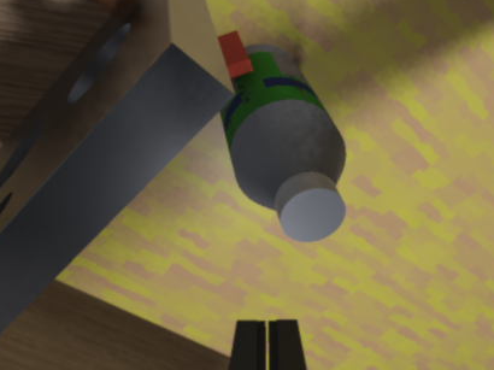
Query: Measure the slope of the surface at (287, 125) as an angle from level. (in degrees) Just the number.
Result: 60
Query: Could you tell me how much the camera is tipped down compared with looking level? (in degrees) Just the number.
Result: 54
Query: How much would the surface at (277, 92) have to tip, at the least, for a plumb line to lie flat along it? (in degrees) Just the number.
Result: 0
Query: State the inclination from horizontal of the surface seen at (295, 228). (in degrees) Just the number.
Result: 0
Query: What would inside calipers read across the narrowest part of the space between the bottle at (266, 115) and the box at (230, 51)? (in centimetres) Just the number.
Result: 0.5
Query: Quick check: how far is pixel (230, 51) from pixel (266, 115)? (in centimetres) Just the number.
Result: 6.6
